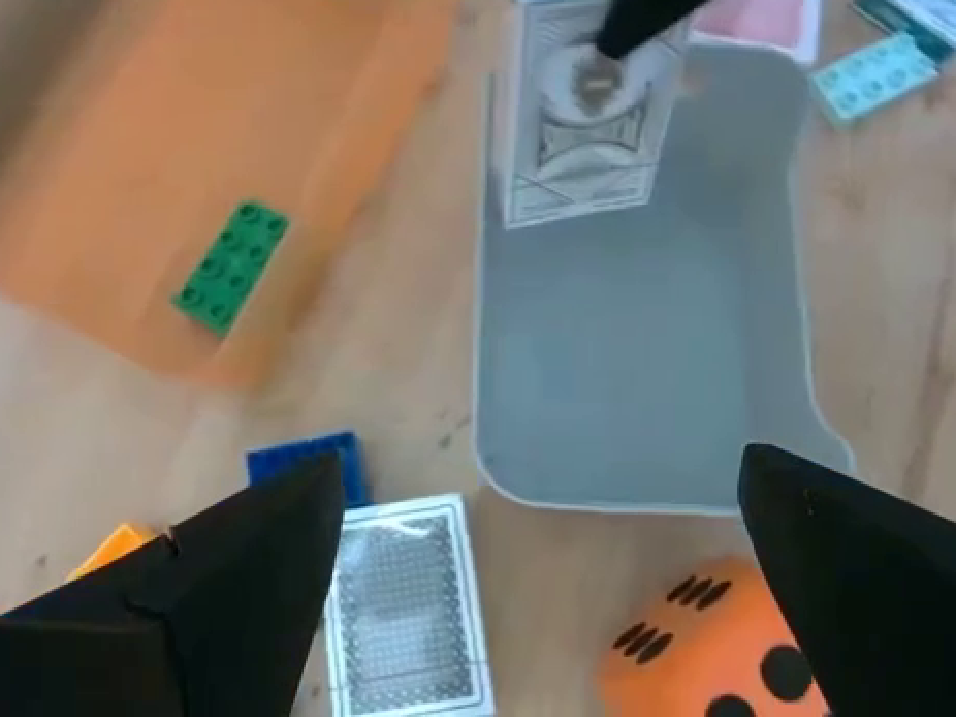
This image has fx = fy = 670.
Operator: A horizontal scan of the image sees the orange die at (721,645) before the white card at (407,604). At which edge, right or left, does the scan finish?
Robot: left
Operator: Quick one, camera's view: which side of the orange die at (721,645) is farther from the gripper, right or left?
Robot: right
